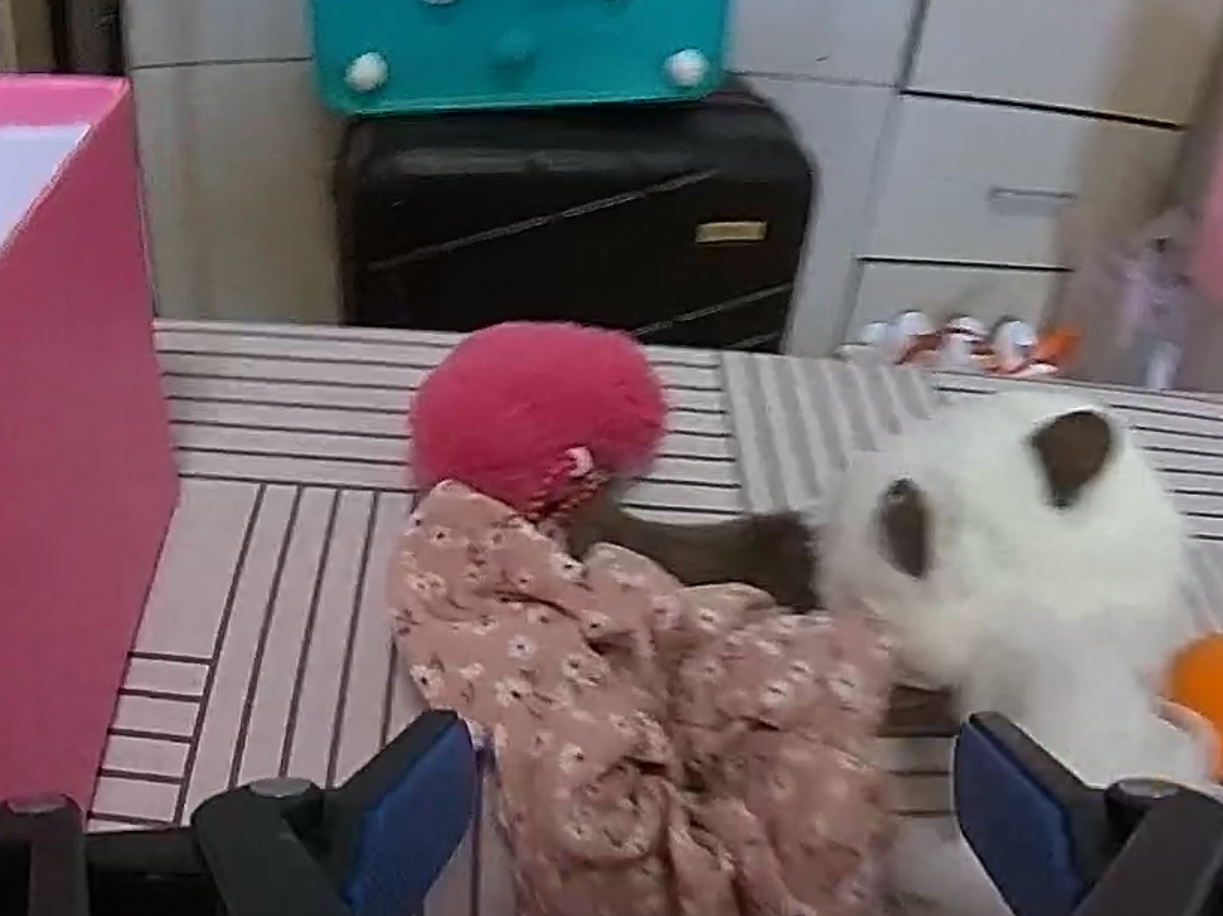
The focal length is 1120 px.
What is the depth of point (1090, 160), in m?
1.097
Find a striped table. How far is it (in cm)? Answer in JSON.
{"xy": [280, 599], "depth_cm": 24.7}
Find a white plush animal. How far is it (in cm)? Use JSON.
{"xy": [1012, 585], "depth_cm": 21.3}
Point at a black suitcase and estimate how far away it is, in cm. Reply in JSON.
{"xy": [579, 226], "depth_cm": 78.0}
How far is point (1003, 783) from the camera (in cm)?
12.7
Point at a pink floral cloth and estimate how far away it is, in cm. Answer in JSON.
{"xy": [684, 734], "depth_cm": 20.2}
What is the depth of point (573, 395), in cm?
26.6
